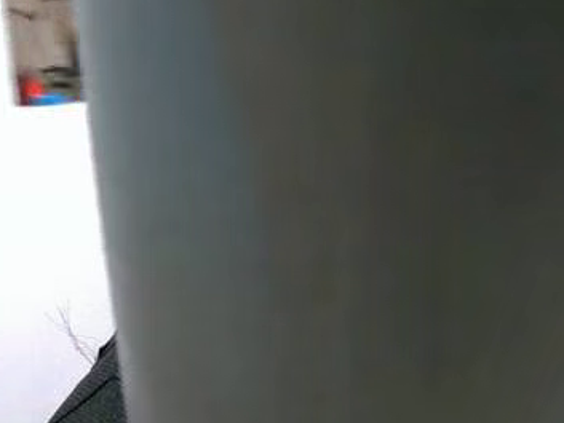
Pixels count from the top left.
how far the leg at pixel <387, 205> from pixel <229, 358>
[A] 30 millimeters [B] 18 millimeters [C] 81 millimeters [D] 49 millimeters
B
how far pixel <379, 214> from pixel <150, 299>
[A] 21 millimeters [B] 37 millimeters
A
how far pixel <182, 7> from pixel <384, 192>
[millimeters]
18 millimeters
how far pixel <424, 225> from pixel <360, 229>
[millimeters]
4 millimeters
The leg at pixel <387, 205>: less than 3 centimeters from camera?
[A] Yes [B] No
B
